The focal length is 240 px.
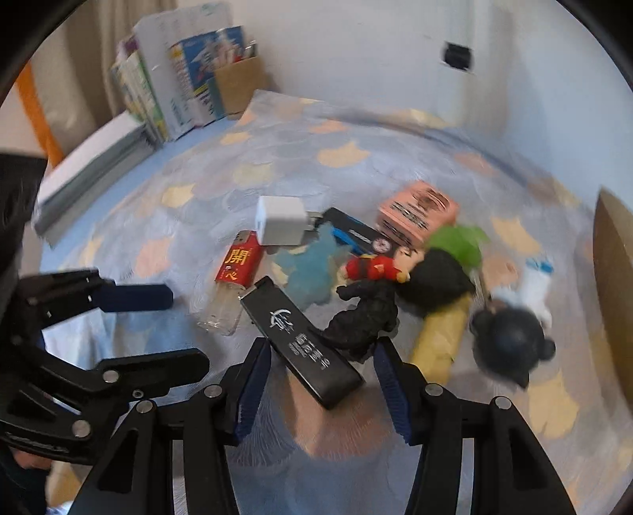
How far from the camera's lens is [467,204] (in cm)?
17.3

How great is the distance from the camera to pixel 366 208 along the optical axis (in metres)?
0.179

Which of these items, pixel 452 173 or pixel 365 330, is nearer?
pixel 365 330

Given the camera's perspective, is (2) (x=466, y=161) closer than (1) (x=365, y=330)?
No

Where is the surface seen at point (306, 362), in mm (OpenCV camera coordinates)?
(-5, 39, 110)

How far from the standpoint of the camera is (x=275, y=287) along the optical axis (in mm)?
137

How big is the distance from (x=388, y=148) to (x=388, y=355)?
20.4 centimetres

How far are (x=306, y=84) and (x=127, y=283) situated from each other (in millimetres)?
425

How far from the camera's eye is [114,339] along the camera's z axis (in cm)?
13.2

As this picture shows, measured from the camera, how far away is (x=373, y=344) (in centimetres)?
11.2

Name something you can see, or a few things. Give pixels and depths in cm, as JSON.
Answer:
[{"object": "black dinosaur toy", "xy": [364, 321], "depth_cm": 11.0}, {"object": "yellow tube", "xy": [439, 337], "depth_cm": 11.0}, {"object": "white charger cube", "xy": [279, 220], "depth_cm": 14.4}, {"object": "black lighter", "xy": [303, 343], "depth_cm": 11.5}, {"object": "pink box", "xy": [417, 212], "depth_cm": 15.0}, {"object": "red-clothed doll", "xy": [395, 273], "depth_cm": 11.4}]

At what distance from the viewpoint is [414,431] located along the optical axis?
61mm

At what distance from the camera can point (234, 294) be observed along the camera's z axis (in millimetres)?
148

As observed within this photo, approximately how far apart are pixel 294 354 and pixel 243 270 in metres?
0.065

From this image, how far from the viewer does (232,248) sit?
16.0 cm

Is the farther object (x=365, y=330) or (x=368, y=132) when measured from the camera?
(x=368, y=132)

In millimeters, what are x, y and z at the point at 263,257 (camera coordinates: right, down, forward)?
(-37, -15, 163)
